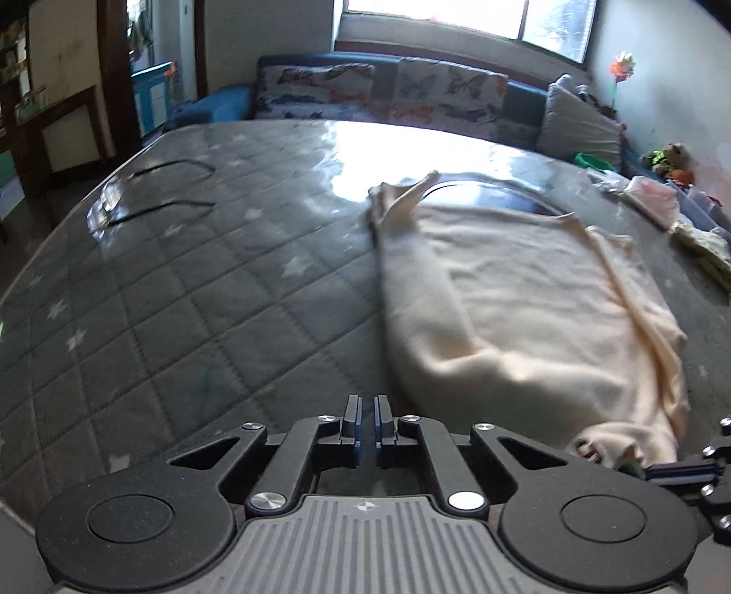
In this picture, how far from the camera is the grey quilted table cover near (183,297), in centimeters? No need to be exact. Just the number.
24
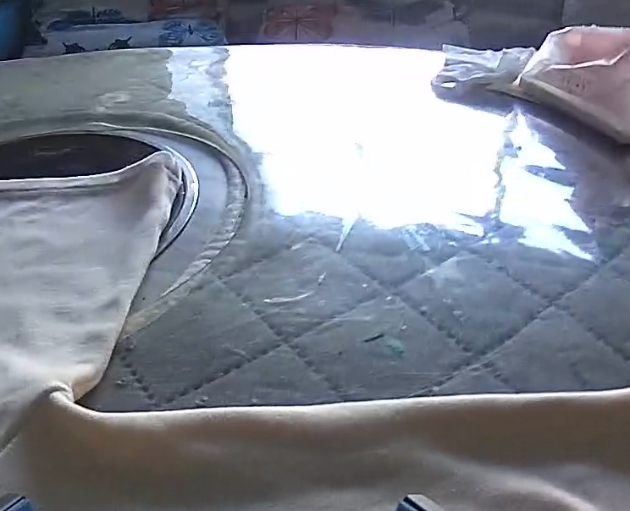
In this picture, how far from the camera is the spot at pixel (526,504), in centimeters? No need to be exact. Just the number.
17
